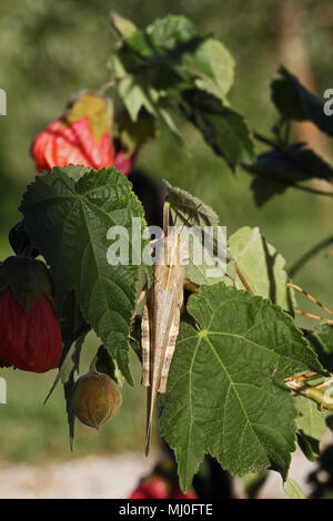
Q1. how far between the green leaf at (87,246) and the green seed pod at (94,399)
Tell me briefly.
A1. 5.1 cm or so.

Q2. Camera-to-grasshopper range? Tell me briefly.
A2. The grasshopper sits about 29.3 cm away.

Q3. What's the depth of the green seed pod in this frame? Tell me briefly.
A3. About 31.2 cm from the camera.

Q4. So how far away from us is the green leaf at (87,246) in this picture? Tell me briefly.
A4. It's about 29.2 cm away.

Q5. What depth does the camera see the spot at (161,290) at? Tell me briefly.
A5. Roughly 29.3 cm.

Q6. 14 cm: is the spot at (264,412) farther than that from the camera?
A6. Yes

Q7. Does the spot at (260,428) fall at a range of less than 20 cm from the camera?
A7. No

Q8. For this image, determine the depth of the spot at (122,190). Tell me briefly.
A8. Around 29.1 cm.

